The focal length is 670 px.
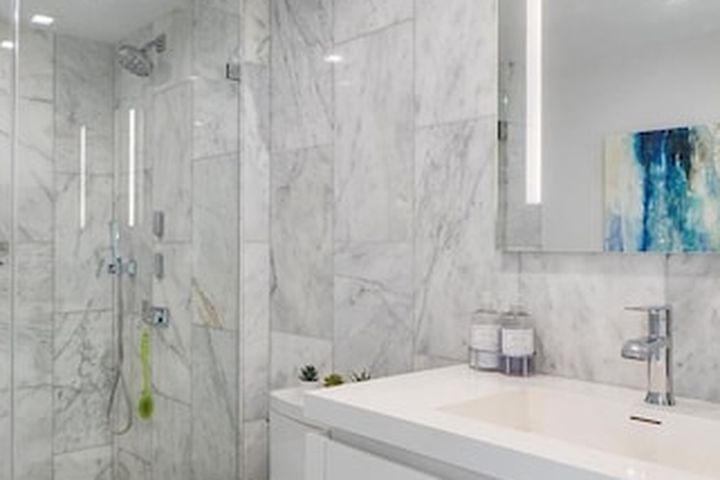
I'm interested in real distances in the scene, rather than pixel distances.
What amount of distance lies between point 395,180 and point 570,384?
78cm

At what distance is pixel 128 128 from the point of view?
256 cm

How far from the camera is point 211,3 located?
259cm

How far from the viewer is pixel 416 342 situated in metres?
2.05

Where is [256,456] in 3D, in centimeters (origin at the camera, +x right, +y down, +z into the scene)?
(-40, 81, 248)

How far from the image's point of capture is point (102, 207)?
2.56 m

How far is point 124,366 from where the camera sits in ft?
8.68

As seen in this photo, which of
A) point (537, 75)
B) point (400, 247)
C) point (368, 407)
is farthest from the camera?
point (400, 247)

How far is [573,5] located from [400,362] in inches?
42.7

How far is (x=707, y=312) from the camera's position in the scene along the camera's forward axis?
1.53m

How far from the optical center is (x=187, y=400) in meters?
2.58

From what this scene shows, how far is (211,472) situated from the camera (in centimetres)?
250

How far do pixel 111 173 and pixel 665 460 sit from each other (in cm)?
207

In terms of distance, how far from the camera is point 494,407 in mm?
1524

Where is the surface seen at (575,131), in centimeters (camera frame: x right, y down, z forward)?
(50, -26, 172)

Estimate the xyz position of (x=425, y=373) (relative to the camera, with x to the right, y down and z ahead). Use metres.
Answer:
(0.15, 0.33, 1.70)

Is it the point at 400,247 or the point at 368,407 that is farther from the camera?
the point at 400,247

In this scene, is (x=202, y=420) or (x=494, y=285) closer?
(x=494, y=285)

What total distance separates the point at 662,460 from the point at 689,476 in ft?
1.37

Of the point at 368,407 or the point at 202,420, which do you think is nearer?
the point at 368,407

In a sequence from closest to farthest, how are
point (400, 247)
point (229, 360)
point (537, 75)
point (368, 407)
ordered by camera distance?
point (368, 407) < point (537, 75) < point (400, 247) < point (229, 360)

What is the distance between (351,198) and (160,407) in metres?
1.18

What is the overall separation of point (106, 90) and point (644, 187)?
1959 mm
